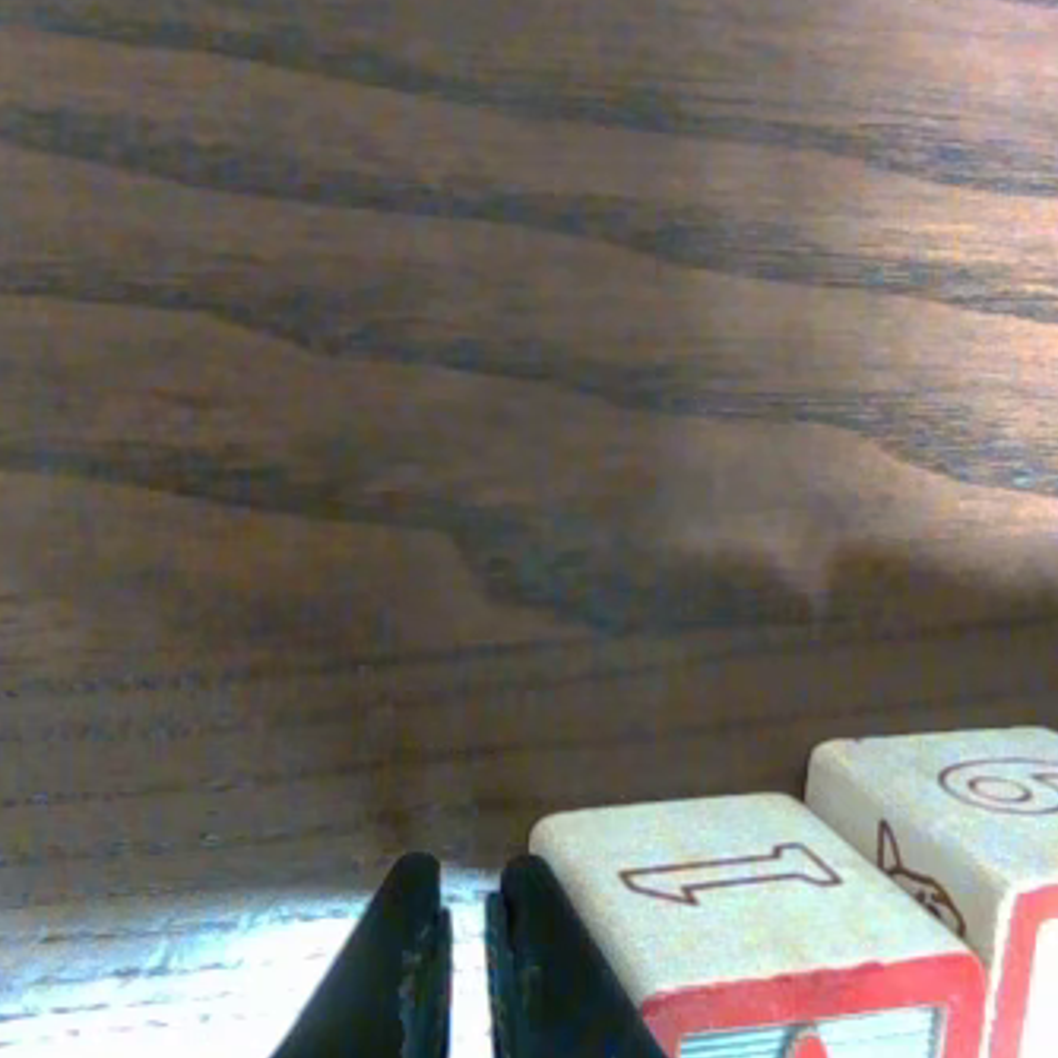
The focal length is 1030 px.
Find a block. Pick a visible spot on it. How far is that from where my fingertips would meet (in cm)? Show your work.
Where the fingertips would meet: at (450, 915), depth ~ 9.5 cm
Block: at (803, 983), depth ~ 7.5 cm
Ahead = object depth - fingertip depth = 7.5 - 9.5 = -2.0 cm
Right of the fingertips ~ 2.6 cm
Down from the fingertips ~ -0.2 cm
Distance = sqrt(ahead**2 + right**2 + down**2) = sqrt((-2.0)**2 + 2.6**2 + (-0.2)**2) = 3.3 cm
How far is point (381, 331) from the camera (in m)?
0.089
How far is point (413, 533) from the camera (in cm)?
9.3
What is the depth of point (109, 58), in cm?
8.1
